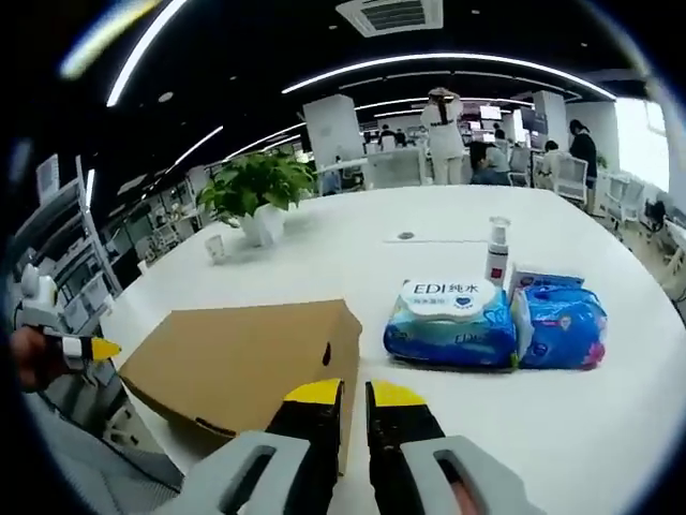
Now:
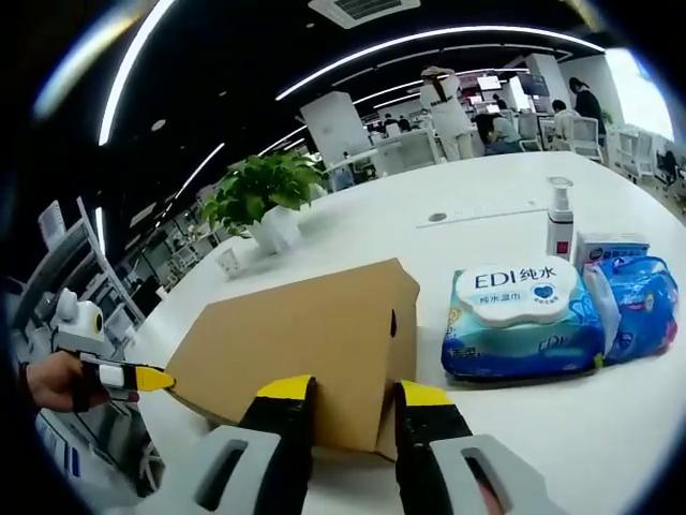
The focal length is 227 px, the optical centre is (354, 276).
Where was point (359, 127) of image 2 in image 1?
[356, 133]
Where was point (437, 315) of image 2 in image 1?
[388, 313]
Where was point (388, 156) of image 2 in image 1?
[377, 167]
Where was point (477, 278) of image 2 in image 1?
[417, 286]
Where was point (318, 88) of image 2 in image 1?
[324, 89]
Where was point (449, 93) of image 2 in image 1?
[451, 117]
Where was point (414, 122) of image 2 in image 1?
[410, 137]
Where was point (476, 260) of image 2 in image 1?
[424, 274]
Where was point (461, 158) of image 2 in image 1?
[447, 181]
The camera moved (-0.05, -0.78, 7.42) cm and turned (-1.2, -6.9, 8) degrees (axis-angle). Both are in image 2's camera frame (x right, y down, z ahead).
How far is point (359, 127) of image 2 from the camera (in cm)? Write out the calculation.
In image 1: (356, 133)
Lens distortion: too large to triangulate
Depth by eye: about 448.5 cm
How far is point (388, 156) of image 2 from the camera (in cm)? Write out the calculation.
In image 1: (377, 167)
Lens distortion: too large to triangulate
Depth by eye: about 167.7 cm
